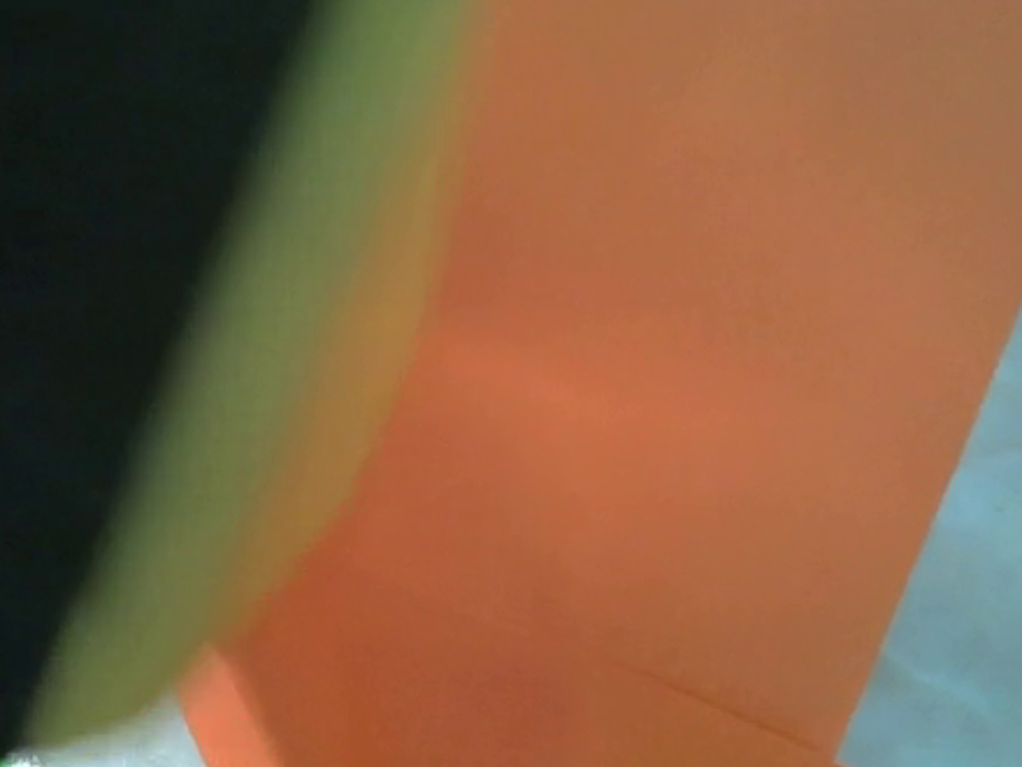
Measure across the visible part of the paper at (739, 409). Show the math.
Actual size ~ 6.3 cm
Opposite edges: (427, 295), (947, 485)
Size in pixels = sqrt((947 - 427)**2 + (485 - 295)**2) = 554 px
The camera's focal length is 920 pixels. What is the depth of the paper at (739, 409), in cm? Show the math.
Distance = focal length * actual size / size in pixels = 920 * 6.3 / 554 = 10.5 cm
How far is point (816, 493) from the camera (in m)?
0.102
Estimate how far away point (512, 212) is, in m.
0.104
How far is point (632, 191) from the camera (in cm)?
10.3
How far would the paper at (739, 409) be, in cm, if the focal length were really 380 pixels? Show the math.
Distance = focal length * actual size / size in pixels = 380 * 6.3 / 554 = 4.3 cm
